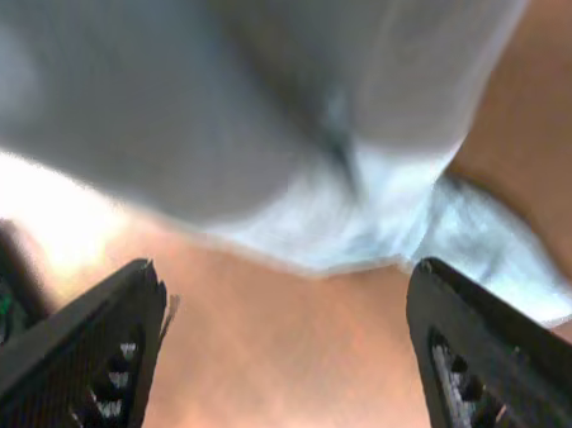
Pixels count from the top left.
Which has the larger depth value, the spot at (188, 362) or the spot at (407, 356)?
the spot at (188, 362)
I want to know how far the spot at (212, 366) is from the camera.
350 mm
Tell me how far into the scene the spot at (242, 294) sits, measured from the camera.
345 mm
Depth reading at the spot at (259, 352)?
339 mm
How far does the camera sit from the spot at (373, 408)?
314 mm
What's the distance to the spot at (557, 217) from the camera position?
284 mm
